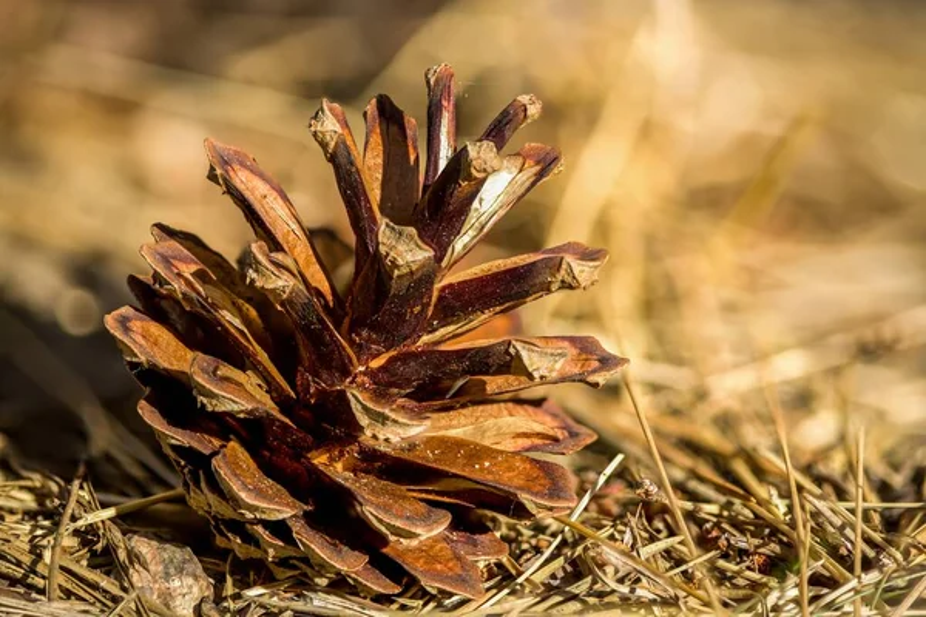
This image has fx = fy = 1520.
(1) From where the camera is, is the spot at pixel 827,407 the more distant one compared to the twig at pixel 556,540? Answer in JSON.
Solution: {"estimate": true}
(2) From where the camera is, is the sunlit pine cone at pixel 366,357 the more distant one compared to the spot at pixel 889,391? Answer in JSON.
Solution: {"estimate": false}
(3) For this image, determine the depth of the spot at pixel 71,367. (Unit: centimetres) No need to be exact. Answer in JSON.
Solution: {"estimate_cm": 19}
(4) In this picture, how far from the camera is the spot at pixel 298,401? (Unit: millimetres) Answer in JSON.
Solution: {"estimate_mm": 147}
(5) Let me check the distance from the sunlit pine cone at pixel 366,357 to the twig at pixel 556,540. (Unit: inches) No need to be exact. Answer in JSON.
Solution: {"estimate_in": 1}
